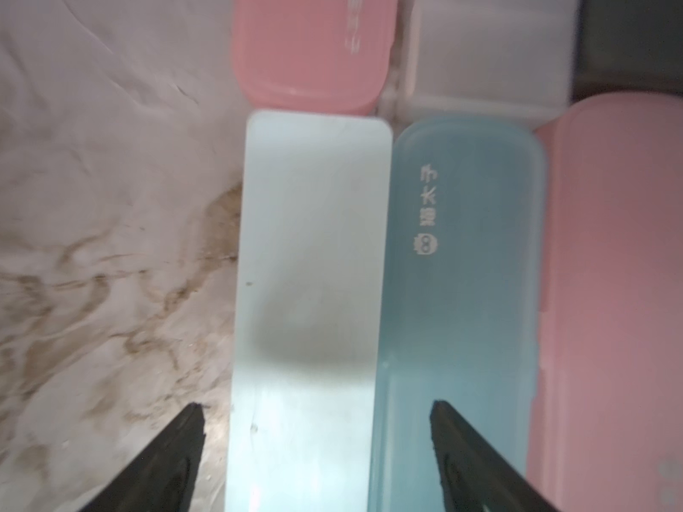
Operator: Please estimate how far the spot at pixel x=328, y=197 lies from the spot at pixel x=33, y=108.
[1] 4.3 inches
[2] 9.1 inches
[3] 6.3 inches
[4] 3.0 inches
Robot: [3] 6.3 inches
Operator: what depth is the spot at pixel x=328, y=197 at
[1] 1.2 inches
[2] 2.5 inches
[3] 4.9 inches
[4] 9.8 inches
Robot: [3] 4.9 inches
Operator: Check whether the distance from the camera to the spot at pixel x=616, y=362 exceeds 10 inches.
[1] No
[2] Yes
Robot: [1] No
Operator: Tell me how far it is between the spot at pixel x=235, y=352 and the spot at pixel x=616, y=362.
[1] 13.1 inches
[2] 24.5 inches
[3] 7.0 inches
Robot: [3] 7.0 inches
